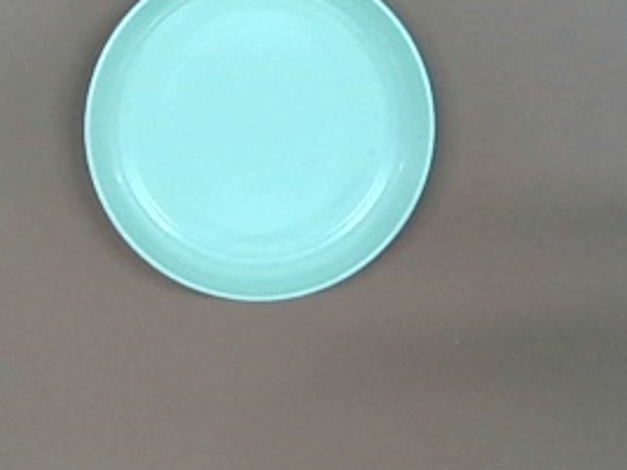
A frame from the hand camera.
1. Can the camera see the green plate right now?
yep
